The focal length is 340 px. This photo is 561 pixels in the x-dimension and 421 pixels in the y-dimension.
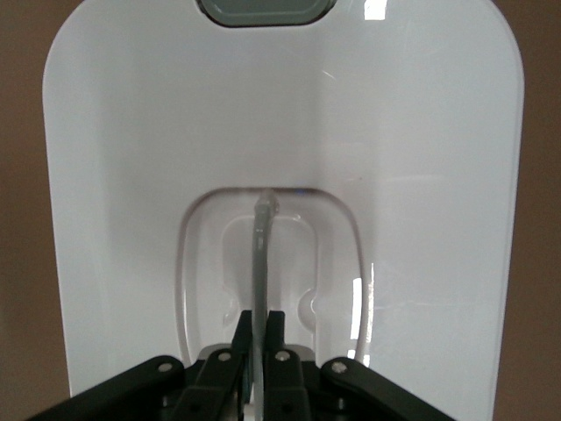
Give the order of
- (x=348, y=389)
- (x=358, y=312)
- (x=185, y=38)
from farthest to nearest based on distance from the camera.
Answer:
(x=358, y=312) > (x=185, y=38) > (x=348, y=389)

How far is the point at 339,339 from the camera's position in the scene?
17.7 cm

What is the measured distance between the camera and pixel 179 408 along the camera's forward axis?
0.282ft

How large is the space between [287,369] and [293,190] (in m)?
0.09

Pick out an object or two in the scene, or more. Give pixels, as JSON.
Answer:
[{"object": "thin clear handle", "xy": [260, 246]}]

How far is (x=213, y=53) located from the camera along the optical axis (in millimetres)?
155

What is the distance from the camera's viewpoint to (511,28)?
0.488 ft

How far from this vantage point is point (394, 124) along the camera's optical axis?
0.16 m

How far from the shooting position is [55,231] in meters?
0.18

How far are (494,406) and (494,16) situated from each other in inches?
7.58

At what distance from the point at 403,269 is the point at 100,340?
168mm

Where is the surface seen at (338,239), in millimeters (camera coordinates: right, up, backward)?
(28, -12, -169)

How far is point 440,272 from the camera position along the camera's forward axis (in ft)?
0.55

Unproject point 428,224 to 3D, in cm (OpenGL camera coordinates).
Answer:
(7.0, -0.5, -16.4)

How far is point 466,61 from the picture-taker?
0.15 meters

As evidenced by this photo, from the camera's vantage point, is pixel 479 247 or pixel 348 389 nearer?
pixel 348 389

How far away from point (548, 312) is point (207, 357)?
0.17 m
